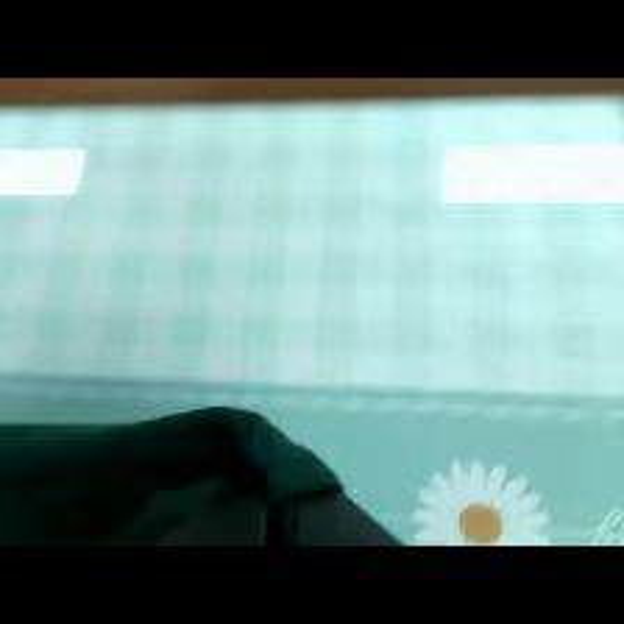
i need the depth for point (76, 227) approx. 75 cm
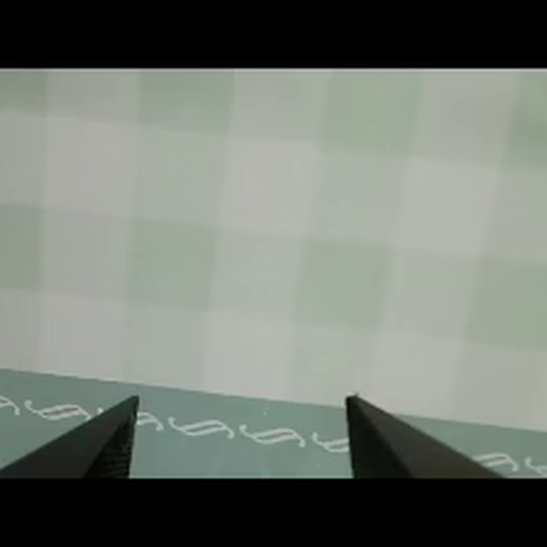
i need the depth for point (294, 277) approx. 26 cm
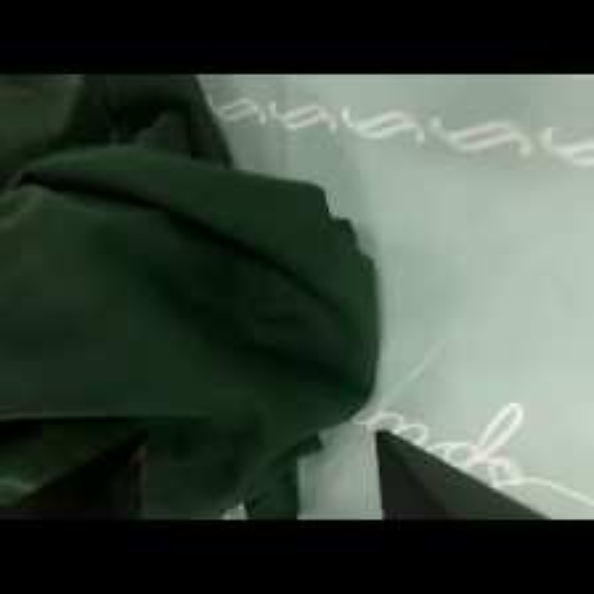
i need the depth for point (232, 115) approx. 25 cm
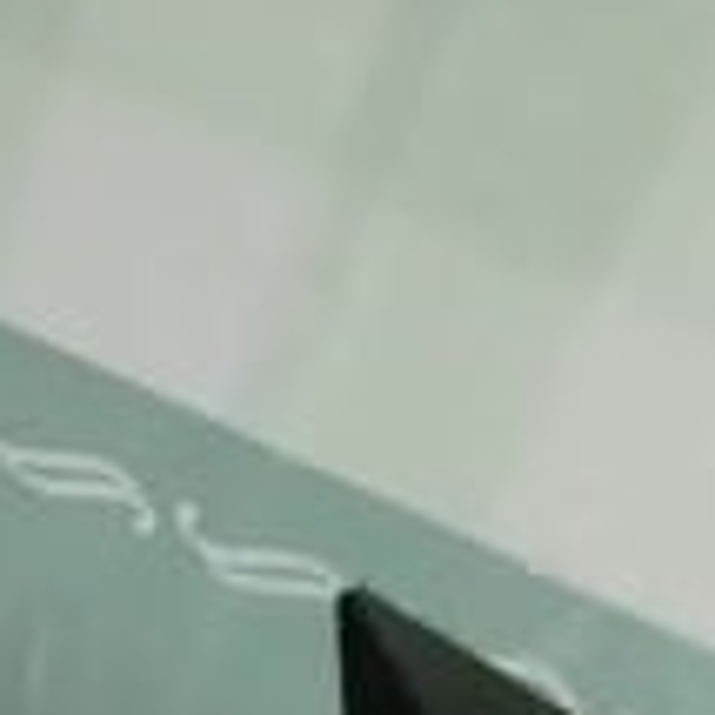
i need the depth for point (397, 424) approx. 22 cm
